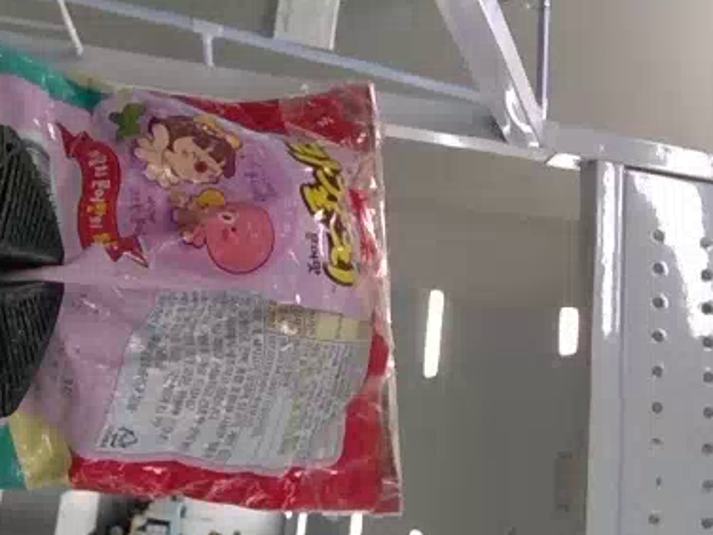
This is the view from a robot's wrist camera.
Query: What's farther from the viewpoint: the spot at 628,48 or the spot at 602,198? Answer in a sentence.
Result: The spot at 628,48 is further.
Query: For the spot at 505,196 and the spot at 689,424, whose distance to the camera is larger? Answer in a sentence.
Result: It's the spot at 505,196.
Query: The spot at 596,513 and the spot at 383,150: which of them is farther from the lens? Tell me briefly.
Result: Farther: the spot at 383,150
Query: How far is the spot at 628,48 to the spot at 435,69? Tell me briefly.
Result: roughly 0.4 m
Query: distance camera the spot at 435,69
Answer in a sentence.
Result: It's 1.5 m away.
